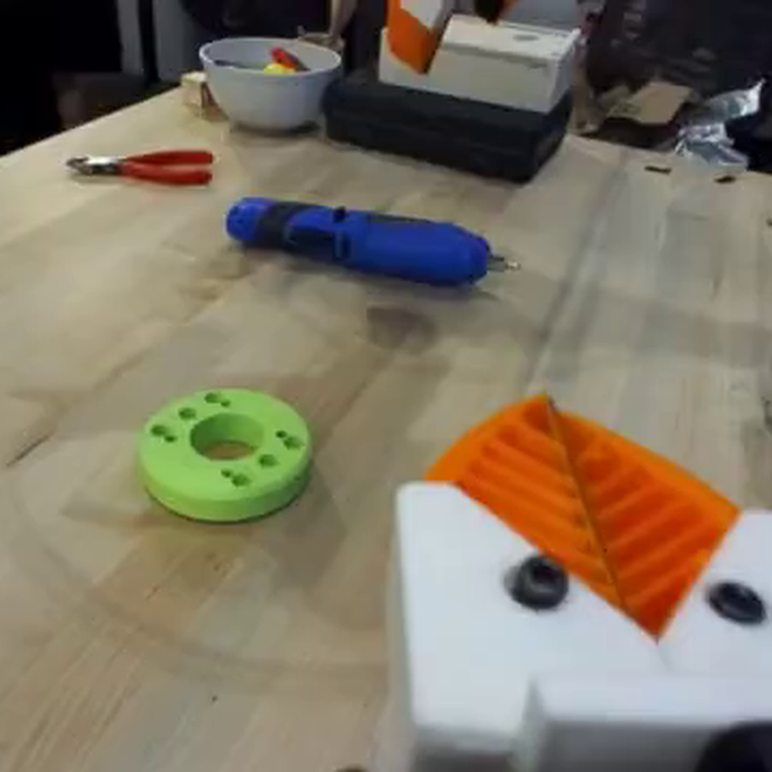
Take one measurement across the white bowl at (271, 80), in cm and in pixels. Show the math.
Actual size ≈ 12.2 cm
Edge pixels: (207, 79), (326, 88)
Size in pixels = √((326 - 207)² + (88 - 79)²) = 119 px
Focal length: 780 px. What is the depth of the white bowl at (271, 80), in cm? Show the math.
Distance from the camera = focal length × actual size / size in pixels = 780 × 12.2 / 119 = 80.0 cm
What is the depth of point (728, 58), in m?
1.377
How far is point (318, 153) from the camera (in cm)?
80.7
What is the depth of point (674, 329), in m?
0.569
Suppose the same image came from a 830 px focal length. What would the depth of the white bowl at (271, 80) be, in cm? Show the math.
Distance from the camera = focal length × actual size / size in pixels = 830 × 12.2 / 119 = 85.1 cm
